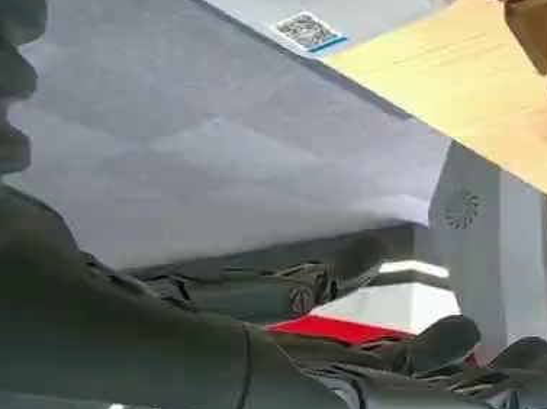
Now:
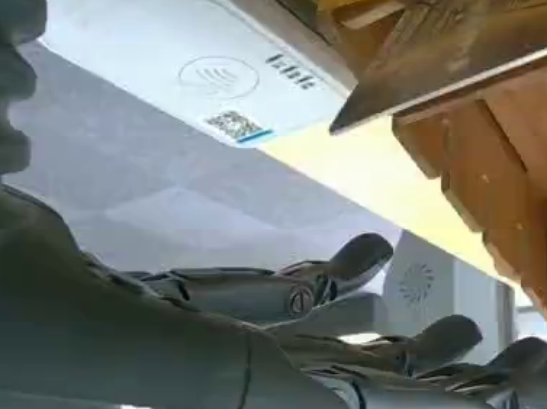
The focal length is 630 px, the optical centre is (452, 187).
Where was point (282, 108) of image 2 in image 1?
[360, 11]
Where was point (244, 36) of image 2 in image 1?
out of view
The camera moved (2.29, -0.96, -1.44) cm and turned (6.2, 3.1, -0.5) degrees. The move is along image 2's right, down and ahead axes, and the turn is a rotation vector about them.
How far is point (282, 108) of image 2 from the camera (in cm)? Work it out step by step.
Match in image 1: (360, 11)
Lens distortion: small
Corrected for the turn = (360, 11) rotated by (-6.2, -3.1, 0.5) degrees = (329, 80)
Parallax in x = 329 − 282 = 47 px
Pixels from centre = 329 − 452 = -123 px
Depth = (focal length × move right − pixels from centre × move ahead) / parallax = (630 × 2.29 − (-123) × (-1.44)) / 47 = (1442.7 − 177.12) / 47 = 1265.58 / 47 = 26.9 cm
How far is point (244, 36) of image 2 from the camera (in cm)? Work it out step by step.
Match in image 1: out of view, so can't triangulate
Estimated depth ≈ 23.2 cm
